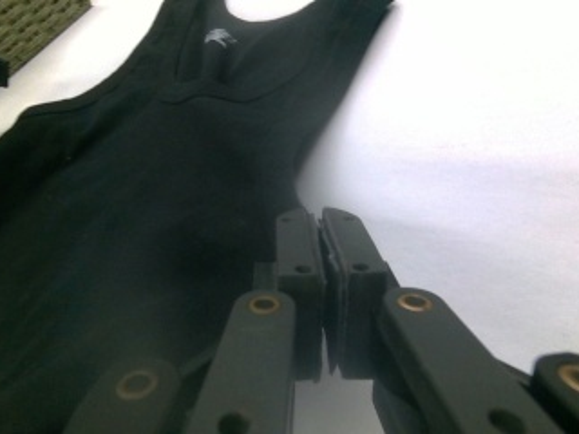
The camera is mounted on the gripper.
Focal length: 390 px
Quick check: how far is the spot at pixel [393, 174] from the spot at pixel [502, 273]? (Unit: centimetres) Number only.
6.4
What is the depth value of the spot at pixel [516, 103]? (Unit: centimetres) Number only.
18.8
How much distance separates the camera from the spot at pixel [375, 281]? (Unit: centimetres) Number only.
7.7
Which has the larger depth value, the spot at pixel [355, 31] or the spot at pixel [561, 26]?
spot at pixel [355, 31]
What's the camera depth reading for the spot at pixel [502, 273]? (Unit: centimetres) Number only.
14.5
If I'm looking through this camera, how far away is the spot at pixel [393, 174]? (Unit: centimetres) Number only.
18.6
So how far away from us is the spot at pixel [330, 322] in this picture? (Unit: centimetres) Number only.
8.7
